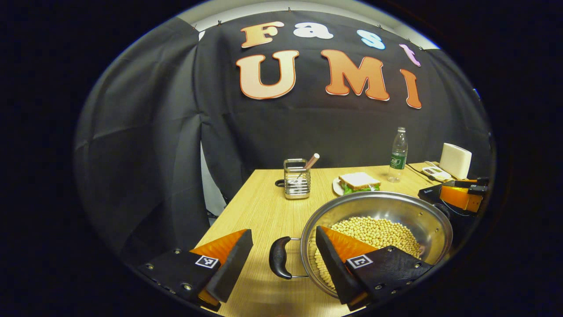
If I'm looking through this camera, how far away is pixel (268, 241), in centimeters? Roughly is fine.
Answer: 23 centimeters
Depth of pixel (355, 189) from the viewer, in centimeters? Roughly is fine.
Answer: 36 centimeters
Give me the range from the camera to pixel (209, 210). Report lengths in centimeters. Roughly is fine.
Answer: 76 centimeters
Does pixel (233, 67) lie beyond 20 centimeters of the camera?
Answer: yep
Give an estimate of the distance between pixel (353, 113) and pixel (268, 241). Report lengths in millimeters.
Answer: 678 millimeters
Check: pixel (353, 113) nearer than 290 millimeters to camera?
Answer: nope
